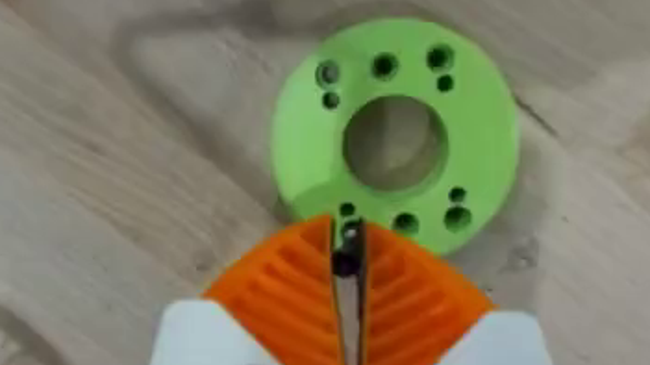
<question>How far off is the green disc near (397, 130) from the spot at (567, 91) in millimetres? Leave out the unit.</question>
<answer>66</answer>
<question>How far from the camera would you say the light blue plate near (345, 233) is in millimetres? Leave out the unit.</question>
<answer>Not in the image.</answer>
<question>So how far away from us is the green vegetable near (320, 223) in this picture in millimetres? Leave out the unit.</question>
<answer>Green vegetable not found.</answer>
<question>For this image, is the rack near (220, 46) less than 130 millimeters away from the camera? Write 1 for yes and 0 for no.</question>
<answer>Not in the image.</answer>
